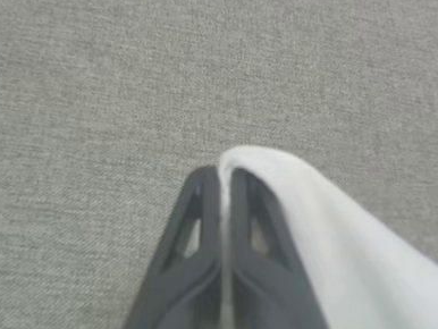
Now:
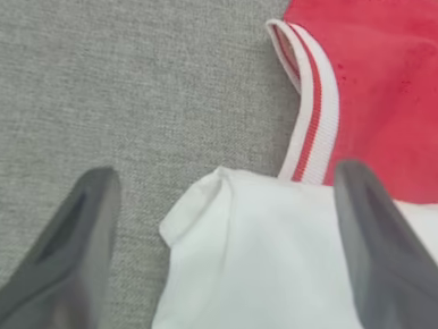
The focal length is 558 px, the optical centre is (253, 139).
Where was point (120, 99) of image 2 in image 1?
[55, 80]
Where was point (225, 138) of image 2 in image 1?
[159, 117]
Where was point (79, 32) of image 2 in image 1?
[18, 19]
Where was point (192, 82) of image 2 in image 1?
[129, 64]
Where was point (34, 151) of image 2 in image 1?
out of view
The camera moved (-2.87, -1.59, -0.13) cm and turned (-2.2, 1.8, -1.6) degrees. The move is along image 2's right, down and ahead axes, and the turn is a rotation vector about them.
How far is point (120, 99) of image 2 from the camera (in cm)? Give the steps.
In image 1: (55, 80)
Lens distortion: small
Without the rotation = (55, 80) rotated by (2.2, -1.8, 1.6) degrees = (36, 52)
Parallax in x = 36 - 120 = -84 px
Pixels from centre = 36 - 253 = -217 px
Depth = (focal length · move right - pixels from centre · move ahead) / parallax = (558 · (-2.87) - (-217) · (-0.13)) / (-84) = (-1601.46 - 28.21) / (-84) = -1629.67 / (-84) = 19.4 cm
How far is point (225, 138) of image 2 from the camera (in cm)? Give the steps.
In image 1: (159, 117)
Lens distortion: small
Without the rotation = (159, 117) rotated by (2.2, -1.8, 1.6) degrees = (142, 92)
Parallax in x = 142 - 225 = -83 px
Pixels from centre = 142 - 253 = -111 px
Depth = (focal length · move right - pixels from centre · move ahead) / parallax = (558 · (-2.87) - (-111) · (-0.13)) / (-83) = (-1601.46 - 14.43) / (-83) = -1615.89 / (-83) = 19.5 cm
